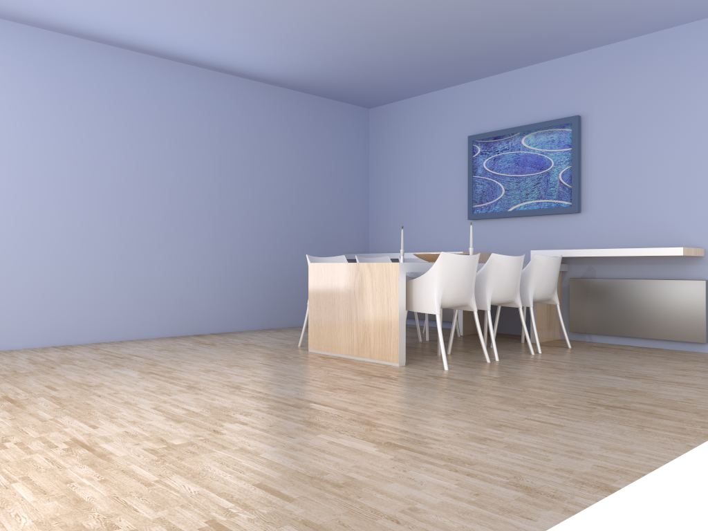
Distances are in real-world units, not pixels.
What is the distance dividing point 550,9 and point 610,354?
108 inches

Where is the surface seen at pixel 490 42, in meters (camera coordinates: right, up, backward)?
(1.22, 2.00, -5.49)

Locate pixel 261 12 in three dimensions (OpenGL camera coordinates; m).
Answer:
(-0.73, 2.00, -4.85)

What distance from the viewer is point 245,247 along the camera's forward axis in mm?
6555

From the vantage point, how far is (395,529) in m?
1.61

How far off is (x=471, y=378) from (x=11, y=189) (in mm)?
3976

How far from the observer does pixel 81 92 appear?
5414mm

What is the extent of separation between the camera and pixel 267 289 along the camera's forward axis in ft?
22.1

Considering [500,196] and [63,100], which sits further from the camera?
[500,196]

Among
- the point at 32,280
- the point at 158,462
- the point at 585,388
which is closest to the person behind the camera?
the point at 158,462

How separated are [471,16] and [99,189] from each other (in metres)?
3.54

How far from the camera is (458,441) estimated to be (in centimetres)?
242

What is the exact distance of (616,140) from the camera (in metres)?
5.48

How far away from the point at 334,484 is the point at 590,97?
489cm

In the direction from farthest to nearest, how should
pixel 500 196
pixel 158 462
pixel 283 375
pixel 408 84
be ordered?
pixel 408 84 > pixel 500 196 > pixel 283 375 > pixel 158 462

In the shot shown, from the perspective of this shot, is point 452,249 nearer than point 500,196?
No

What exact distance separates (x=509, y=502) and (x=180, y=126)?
5.20m

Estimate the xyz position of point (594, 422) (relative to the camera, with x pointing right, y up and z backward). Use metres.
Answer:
(1.06, -0.70, -2.72)

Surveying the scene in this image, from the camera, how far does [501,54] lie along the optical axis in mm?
5807

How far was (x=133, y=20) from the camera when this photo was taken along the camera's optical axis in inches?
197

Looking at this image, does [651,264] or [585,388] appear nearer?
[585,388]

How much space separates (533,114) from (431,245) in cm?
183

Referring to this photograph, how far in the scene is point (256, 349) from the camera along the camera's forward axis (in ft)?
16.7
